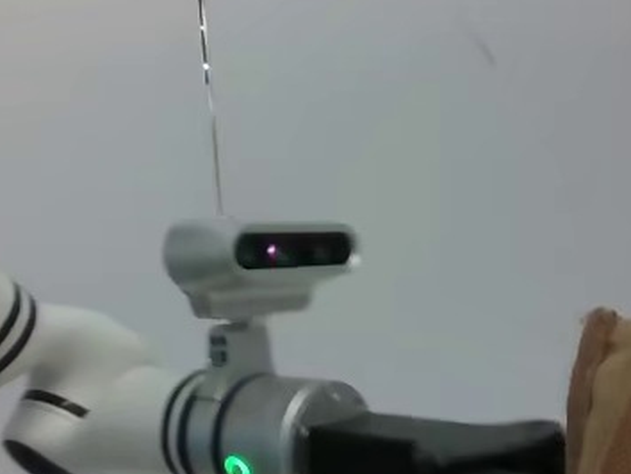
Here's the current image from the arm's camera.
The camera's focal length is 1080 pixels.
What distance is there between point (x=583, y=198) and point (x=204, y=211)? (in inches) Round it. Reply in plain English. Around 13 inches, point to point.
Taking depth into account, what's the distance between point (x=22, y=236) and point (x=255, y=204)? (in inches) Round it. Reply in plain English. The distance is about 7 inches.
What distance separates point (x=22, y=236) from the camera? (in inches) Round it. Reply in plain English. I'd say 33 inches.
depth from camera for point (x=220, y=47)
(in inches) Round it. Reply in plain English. 34 inches, roughly.
